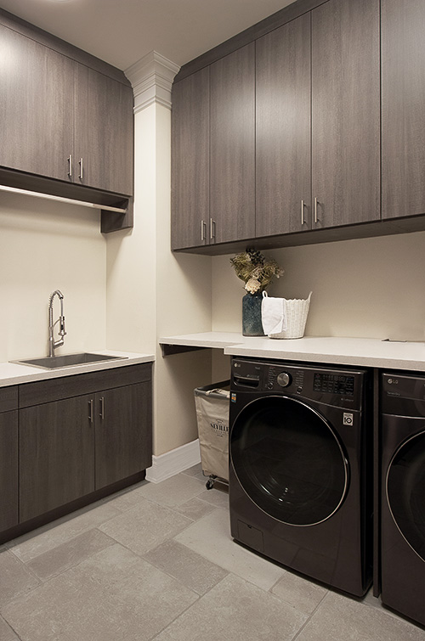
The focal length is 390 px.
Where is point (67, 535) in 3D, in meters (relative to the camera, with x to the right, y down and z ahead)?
(-0.74, 1.10, 1.99)

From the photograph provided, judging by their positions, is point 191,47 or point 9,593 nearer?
point 9,593

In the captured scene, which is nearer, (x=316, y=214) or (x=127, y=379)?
(x=316, y=214)

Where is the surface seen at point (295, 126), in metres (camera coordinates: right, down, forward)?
(0.44, -1.03, 2.06)

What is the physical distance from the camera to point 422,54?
5.44ft

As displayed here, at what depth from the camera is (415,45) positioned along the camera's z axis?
5.50 feet

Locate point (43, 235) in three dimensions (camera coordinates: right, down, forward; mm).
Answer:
(-1117, -563, 2582)

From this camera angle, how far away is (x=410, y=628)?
141 cm

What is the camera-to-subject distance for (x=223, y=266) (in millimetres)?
2994

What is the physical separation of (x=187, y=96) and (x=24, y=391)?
6.87 feet

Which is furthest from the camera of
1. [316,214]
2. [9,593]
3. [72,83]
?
[72,83]

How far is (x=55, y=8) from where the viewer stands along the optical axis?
6.82 ft

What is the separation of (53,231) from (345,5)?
2.08 metres

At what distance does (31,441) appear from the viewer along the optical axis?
1.98 m

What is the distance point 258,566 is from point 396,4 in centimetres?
258

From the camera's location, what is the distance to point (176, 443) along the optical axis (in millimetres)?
2768

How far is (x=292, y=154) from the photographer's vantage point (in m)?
2.07

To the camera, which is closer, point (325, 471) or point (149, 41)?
point (325, 471)

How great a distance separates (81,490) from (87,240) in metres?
1.67

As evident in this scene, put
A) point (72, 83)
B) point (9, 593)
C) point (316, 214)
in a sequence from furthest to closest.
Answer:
point (72, 83) → point (316, 214) → point (9, 593)

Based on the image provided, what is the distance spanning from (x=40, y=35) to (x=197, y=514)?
2.85m

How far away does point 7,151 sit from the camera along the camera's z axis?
208 cm

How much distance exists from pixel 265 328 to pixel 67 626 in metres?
1.62
